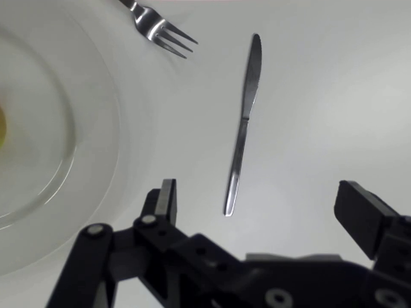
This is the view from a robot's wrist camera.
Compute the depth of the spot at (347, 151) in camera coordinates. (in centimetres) 40.4 cm.
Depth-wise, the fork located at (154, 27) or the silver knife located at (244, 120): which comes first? The fork.
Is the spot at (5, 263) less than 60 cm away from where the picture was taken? Yes.
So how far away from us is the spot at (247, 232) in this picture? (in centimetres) 37.0 cm.
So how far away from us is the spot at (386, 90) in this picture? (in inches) 16.0 in.
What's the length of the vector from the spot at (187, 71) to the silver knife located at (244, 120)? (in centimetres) 8.6 cm.
